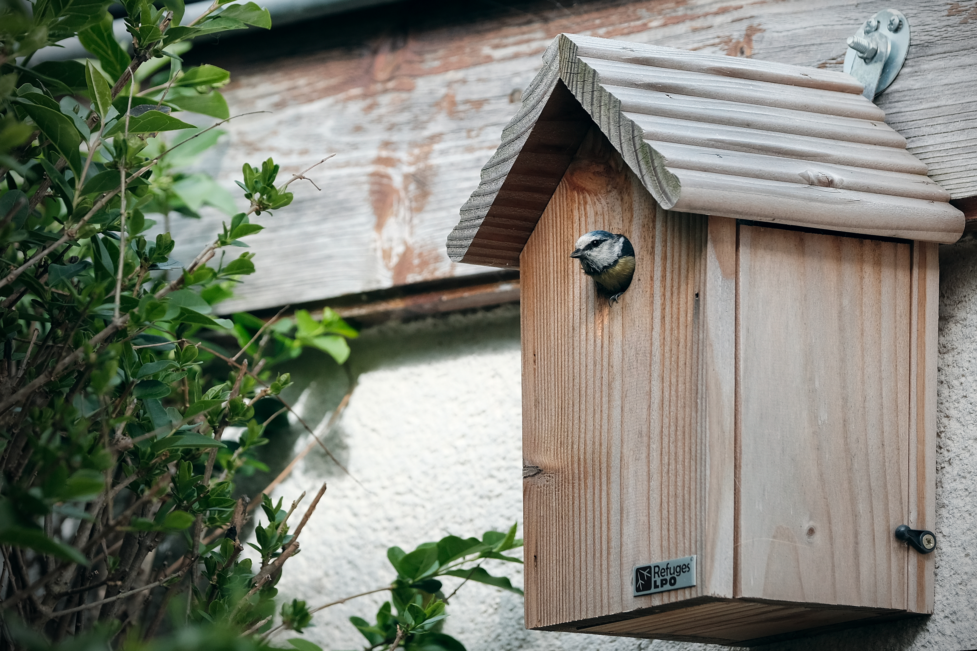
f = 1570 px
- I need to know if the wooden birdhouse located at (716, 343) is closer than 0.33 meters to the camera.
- no
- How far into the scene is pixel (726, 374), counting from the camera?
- 0.704 meters
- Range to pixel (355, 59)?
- 1.054 meters
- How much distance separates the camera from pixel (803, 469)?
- 0.711 meters
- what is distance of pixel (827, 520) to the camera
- 0.711 meters
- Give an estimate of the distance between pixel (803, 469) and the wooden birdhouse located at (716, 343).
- 0.070 meters
